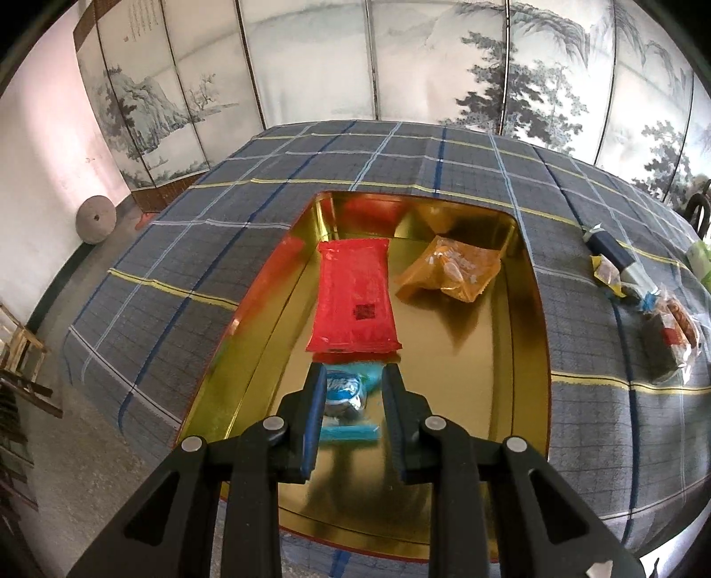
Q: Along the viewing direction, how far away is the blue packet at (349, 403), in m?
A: 0.132 m.
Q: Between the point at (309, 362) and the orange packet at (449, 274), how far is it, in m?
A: 0.115 m.
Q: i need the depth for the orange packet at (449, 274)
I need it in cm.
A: 18.3 cm.
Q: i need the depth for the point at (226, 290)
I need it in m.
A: 0.234 m.
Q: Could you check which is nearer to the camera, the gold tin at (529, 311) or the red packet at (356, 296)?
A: The gold tin.
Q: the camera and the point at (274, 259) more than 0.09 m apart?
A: Yes.
